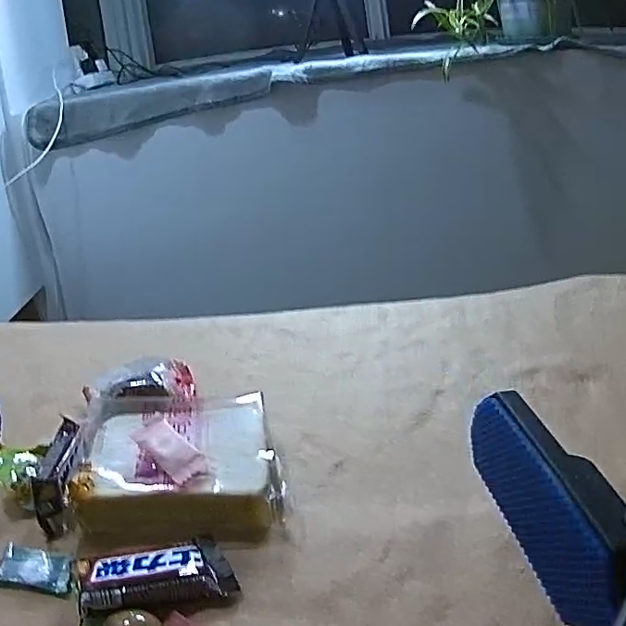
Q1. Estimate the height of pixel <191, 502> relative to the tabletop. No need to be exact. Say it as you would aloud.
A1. twenty-four millimetres

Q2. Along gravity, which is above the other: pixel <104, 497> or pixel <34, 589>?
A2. pixel <104, 497>

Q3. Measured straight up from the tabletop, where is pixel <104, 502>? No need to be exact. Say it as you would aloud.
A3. twenty-eight millimetres

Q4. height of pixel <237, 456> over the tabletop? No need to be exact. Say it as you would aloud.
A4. thirty-one millimetres

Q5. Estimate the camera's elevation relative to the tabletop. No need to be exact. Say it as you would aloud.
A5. two hundred thirty-four millimetres

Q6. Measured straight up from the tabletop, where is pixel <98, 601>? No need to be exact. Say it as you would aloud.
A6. twenty-one millimetres

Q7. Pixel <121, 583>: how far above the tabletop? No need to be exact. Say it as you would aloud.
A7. twenty-four millimetres

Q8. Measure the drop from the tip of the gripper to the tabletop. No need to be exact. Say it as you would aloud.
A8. one hundred sixty millimetres

